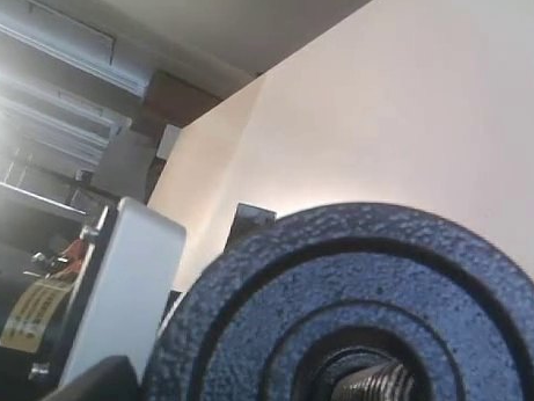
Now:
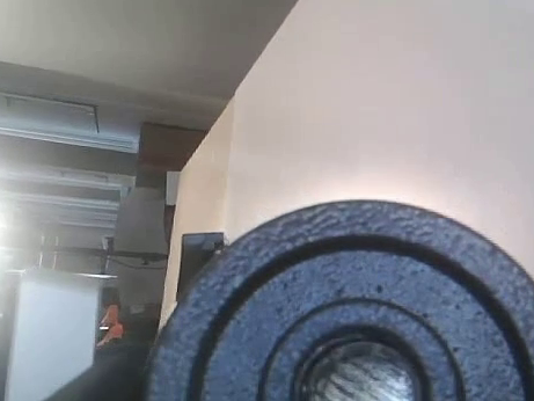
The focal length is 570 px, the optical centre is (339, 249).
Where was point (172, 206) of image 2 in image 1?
[162, 160]
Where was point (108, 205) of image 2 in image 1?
[94, 139]
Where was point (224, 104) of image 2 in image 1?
[247, 80]
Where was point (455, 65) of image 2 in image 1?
[506, 120]
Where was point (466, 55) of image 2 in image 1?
[519, 114]
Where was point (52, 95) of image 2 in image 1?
[76, 16]
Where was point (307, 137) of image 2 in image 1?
[334, 138]
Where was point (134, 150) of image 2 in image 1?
[140, 93]
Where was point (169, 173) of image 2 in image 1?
[169, 126]
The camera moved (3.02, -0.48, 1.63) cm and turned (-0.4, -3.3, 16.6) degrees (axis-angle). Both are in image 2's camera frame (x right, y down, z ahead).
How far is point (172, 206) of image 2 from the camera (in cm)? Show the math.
In image 1: (162, 160)
Lens distortion: small
Without the rotation = (162, 160) rotated by (0.4, 3.3, -16.6) degrees = (179, 206)
Shift in x = 179 − 172 = 7 px, too small to triangulate
Depth ≈ 315.9 cm
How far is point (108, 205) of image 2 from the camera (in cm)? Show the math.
In image 1: (94, 139)
Lens distortion: small
Without the rotation = (94, 139) rotated by (0.4, 3.3, -16.6) degrees = (110, 206)
Shift in x = 110 − 108 = 2 px, too small to triangulate
Depth ≈ 508.4 cm
